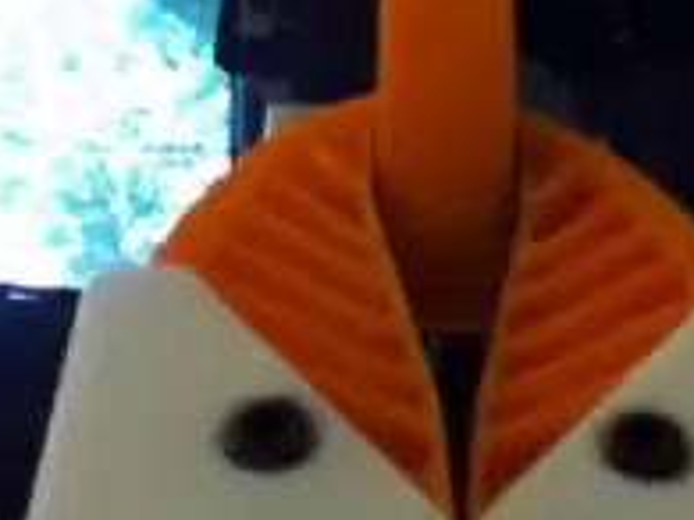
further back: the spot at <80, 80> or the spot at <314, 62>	the spot at <80, 80>
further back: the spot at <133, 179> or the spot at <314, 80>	the spot at <133, 179>
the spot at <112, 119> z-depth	2.9 m
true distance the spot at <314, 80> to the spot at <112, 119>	2.6 m
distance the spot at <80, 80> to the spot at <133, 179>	0.3 m
